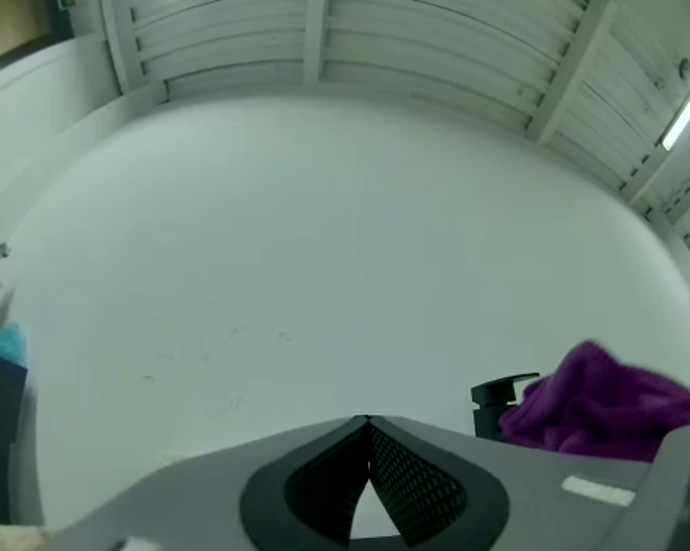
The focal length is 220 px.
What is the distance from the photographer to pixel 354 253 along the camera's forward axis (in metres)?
0.390

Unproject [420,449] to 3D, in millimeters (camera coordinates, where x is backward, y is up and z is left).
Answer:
(-62, -63, -26)

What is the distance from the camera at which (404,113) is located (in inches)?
37.94

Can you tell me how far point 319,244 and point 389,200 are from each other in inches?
8.15

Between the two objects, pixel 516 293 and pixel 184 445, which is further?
pixel 516 293

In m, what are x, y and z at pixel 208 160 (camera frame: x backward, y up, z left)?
(-0.600, 0.356, 0.412)

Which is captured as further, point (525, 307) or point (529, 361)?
point (525, 307)

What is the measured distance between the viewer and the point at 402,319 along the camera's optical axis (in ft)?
1.051

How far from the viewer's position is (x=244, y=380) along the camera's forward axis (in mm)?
255

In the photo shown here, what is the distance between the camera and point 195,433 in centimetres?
20.8

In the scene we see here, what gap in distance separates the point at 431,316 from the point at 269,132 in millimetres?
803

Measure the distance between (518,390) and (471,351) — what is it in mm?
107

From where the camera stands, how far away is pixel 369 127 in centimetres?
77.3

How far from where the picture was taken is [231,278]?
348mm

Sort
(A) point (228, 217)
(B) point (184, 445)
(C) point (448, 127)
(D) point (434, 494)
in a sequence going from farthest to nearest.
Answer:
1. (C) point (448, 127)
2. (A) point (228, 217)
3. (B) point (184, 445)
4. (D) point (434, 494)

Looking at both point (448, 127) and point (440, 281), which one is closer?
point (440, 281)

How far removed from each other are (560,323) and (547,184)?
78.9 cm

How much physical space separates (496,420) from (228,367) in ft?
1.098

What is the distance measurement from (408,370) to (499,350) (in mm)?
168

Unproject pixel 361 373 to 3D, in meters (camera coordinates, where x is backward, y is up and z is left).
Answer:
(-0.269, -0.128, -0.021)

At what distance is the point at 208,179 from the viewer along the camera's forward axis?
533 millimetres

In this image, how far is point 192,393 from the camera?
238mm

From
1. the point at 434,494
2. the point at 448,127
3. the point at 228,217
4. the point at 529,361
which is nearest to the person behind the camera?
the point at 434,494
